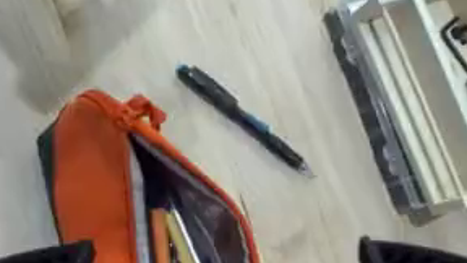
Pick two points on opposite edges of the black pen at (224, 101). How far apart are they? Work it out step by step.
True size ~ 13.2 cm
Opposite edges: (180, 67), (307, 166)
Size in pixels = sqrt((307 - 180)**2 + (166 - 67)**2) = 161 px
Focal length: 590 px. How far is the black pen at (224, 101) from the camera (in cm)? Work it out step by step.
Distance = focal length * true size / size in pixels = 590 * 13.2 / 161 = 48.4 cm
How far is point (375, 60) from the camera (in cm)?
49.3
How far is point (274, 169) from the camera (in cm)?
49.6
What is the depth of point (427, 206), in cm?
53.1
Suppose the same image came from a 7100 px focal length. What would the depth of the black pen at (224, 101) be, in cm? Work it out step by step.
Distance = focal length * true size / size in pixels = 7100 * 13.2 / 161 = 582.1 cm
